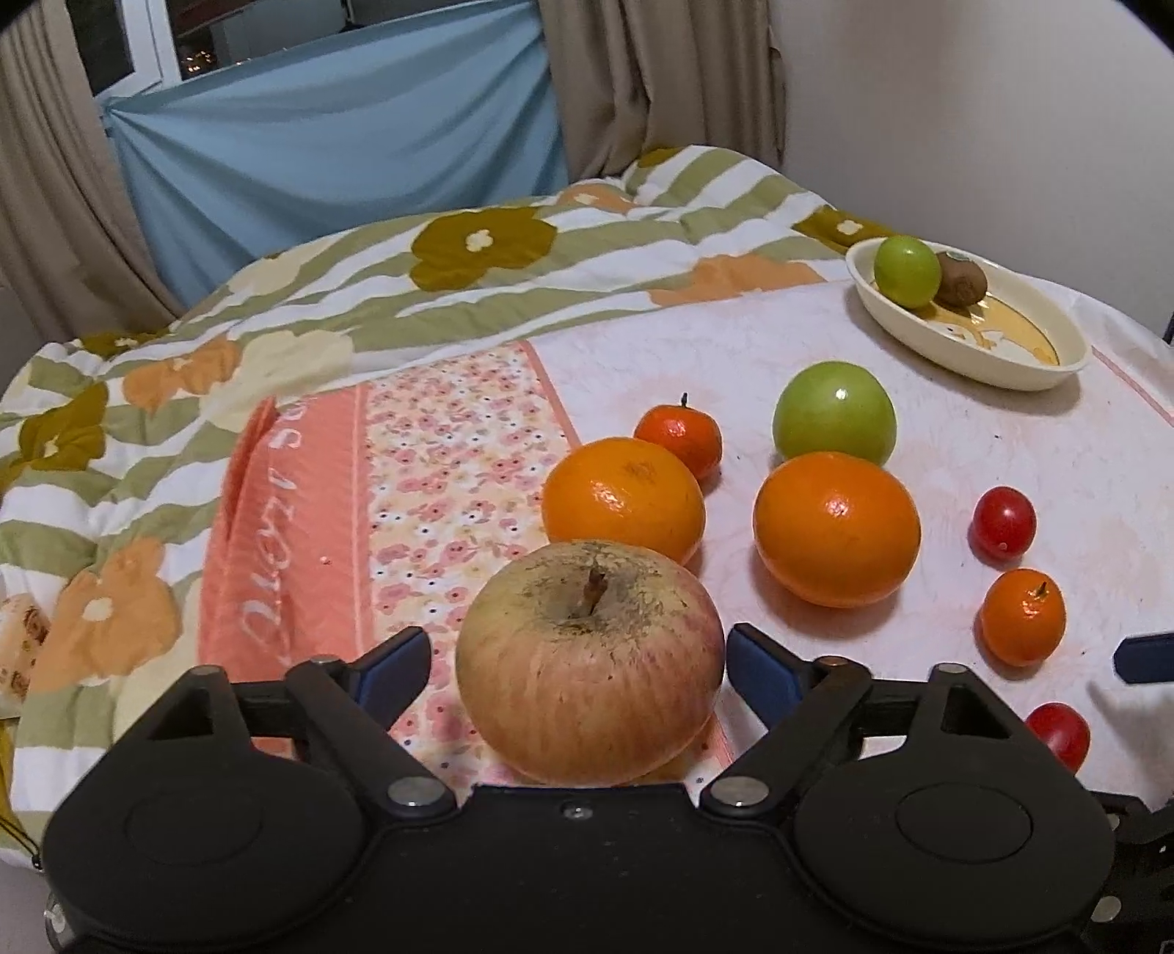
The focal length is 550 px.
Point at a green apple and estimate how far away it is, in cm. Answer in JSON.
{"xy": [833, 405], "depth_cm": 19.9}
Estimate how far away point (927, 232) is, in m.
0.95
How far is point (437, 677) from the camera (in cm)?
18.7
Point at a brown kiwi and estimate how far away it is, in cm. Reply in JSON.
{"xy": [963, 282], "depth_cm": 30.3}
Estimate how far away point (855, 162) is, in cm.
103.0
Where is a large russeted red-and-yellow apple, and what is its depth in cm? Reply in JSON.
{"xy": [593, 650], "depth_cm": 11.4}
